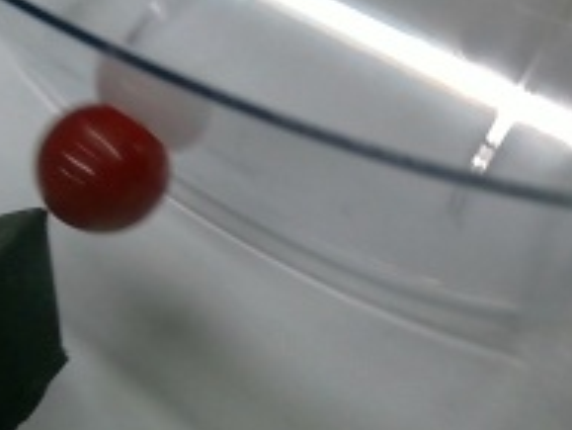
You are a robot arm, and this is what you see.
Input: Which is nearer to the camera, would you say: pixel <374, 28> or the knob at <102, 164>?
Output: the knob at <102, 164>
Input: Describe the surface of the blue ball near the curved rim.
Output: The ball near the curved rim is red rather than blue, and its surface is shiny with light streaks.
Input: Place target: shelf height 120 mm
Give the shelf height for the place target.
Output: The shelf height for the place target is 120 mm.
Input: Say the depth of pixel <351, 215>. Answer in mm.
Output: 119 mm
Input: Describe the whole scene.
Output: A shiny red ball sits beside a clear, curved, glass-like surface with a dark rim, and a pale reflection-like shape shows behind it. Bright light glares at the upper right, and a dark green piece enters from the left edge. The background is pale grey and blurry.
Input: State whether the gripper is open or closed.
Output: I can't tell whether the gripper is open or closed, because not enough of it is in view.
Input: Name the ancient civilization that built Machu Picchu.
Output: The Inca
